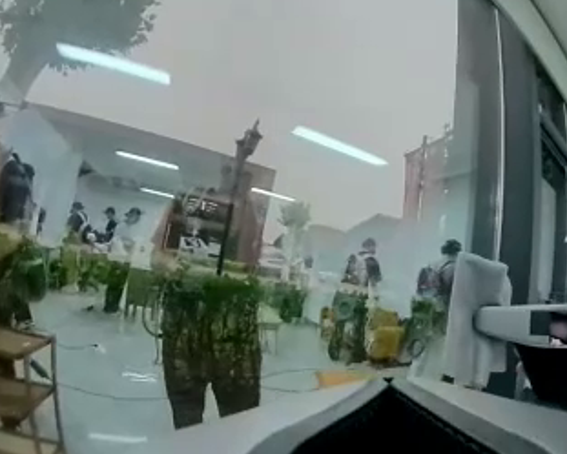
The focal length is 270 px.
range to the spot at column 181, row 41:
0.622m
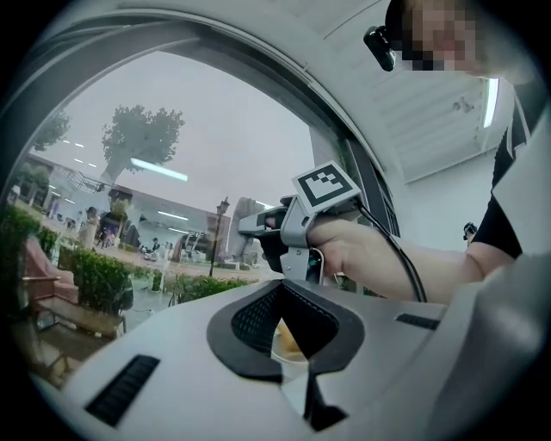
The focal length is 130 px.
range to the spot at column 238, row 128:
0.569m
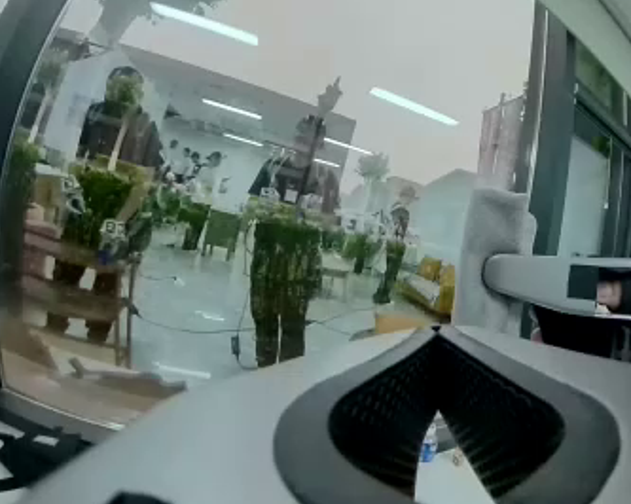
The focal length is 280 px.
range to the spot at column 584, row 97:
0.693m
